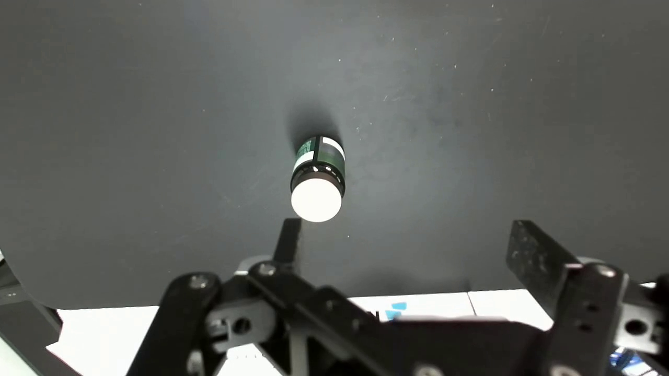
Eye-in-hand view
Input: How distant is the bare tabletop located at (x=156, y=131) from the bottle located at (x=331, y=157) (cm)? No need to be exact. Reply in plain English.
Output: In the real scene, the bottle located at (x=331, y=157) and the bare tabletop located at (x=156, y=131) are separated by 24 cm, point to point.
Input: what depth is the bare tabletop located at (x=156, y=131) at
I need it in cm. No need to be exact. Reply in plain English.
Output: The bare tabletop located at (x=156, y=131) has a depth from the camera of 50 cm.
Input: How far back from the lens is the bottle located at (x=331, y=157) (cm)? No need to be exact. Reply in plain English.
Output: The z-distance from the camera to the bottle located at (x=331, y=157) is 45 cm.
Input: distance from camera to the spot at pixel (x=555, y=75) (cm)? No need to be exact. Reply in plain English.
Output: The camera sees the spot at pixel (x=555, y=75) at a depth of 46 cm.
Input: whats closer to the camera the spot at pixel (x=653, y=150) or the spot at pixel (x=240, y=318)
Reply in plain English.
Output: Comparing the spot at pixel (x=653, y=150) and the spot at pixel (x=240, y=318), the smaller distance from the camera belongs to the spot at pixel (x=240, y=318).
